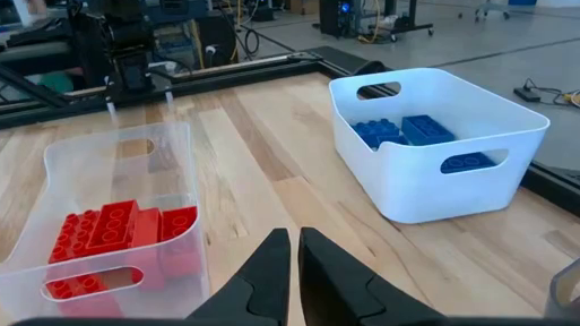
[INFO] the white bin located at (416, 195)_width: 189 millimeters
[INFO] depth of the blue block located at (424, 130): 416 millimeters
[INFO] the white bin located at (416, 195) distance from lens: 307 millimeters
